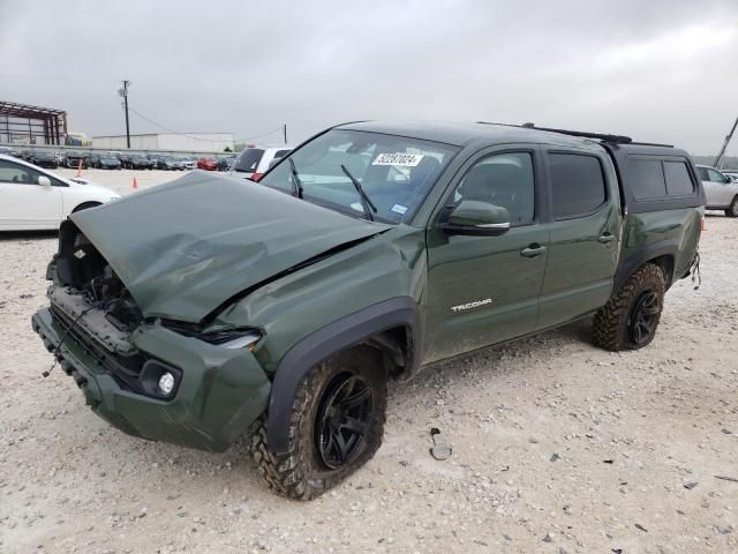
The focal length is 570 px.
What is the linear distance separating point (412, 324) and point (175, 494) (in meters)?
1.44

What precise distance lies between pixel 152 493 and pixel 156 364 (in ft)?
2.80

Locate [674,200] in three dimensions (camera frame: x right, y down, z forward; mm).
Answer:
(2802, -705, 5270)

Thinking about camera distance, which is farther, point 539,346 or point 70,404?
point 539,346

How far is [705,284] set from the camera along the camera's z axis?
803 centimetres

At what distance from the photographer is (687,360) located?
5.07m

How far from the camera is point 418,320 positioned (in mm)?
3000

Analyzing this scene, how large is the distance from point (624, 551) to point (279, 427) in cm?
168

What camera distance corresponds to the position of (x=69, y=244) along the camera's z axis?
10.7 ft

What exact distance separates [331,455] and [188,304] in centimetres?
109

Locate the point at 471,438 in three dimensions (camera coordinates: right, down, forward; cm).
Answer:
(63, 99, 353)

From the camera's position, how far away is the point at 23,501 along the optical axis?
2.71 m

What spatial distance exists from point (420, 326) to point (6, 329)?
12.4 feet

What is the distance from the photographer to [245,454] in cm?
320

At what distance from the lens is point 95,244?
2838 mm

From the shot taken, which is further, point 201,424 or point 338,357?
point 338,357

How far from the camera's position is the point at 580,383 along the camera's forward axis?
444cm

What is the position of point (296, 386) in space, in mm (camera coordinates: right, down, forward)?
(-309, 468, 2461)

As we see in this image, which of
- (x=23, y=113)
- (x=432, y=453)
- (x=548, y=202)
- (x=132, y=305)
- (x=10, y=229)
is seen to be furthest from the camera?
(x=23, y=113)

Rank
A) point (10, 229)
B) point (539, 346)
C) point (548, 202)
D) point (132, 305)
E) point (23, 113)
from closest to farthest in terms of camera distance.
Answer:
point (132, 305)
point (548, 202)
point (539, 346)
point (10, 229)
point (23, 113)

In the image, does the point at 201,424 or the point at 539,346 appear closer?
the point at 201,424

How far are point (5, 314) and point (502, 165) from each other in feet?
15.0

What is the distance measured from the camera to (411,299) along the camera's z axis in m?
2.92
